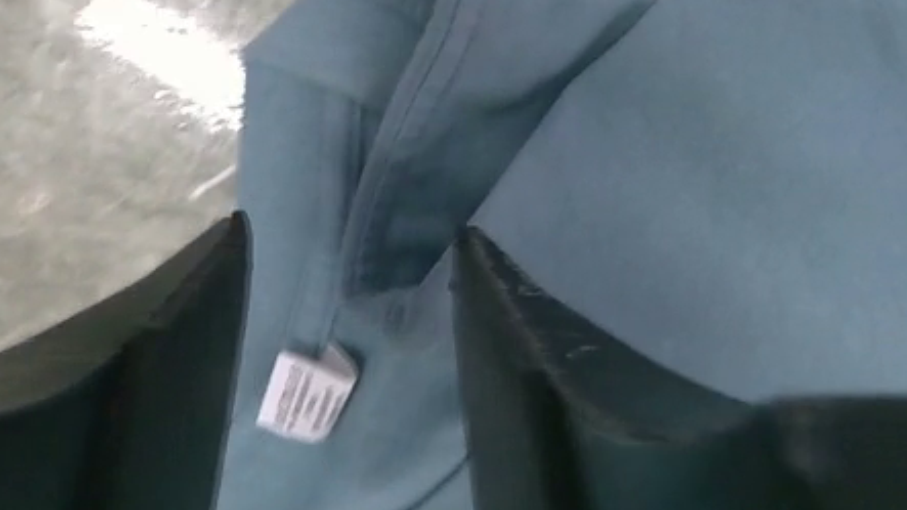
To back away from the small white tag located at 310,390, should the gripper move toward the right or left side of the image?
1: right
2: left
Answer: 1
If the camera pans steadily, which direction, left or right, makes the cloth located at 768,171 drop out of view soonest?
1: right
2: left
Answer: 2
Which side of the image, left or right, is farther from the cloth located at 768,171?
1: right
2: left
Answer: 2
